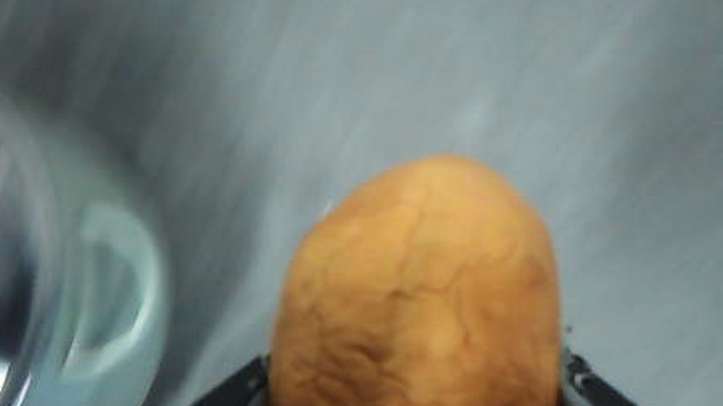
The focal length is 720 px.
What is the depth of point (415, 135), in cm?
43.9
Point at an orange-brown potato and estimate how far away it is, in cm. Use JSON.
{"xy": [413, 355], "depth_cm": 9.7}
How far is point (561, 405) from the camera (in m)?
0.119
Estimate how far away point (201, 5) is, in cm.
46.6
